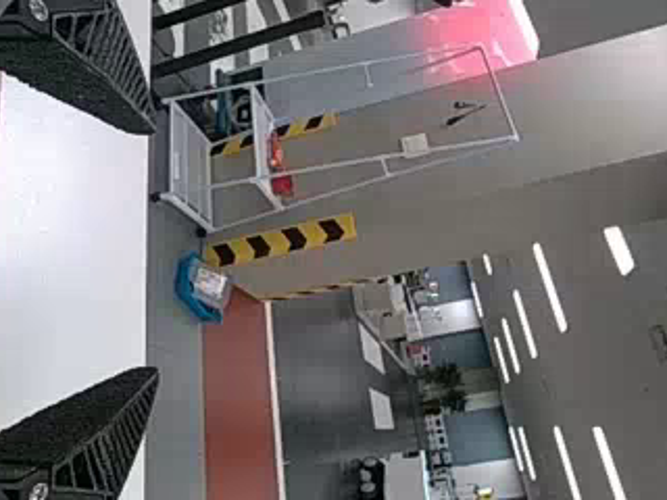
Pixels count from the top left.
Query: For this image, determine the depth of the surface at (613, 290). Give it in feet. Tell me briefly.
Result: It's roughly 13.5 ft from the lens.
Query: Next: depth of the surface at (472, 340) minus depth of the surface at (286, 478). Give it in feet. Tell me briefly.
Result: Close to 39.4 ft.
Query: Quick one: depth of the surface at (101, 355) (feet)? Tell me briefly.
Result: Looks like 1.2 ft.
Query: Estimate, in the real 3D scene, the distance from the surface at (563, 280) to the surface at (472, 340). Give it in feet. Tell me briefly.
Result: 32.1 ft or so.
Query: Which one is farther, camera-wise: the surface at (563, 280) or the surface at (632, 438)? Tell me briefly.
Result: The surface at (563, 280) is deeper.
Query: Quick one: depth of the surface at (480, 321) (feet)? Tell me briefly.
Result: 46.2 ft, roughly.
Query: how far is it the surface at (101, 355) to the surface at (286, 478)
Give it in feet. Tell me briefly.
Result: Best guess: 9.1 ft.
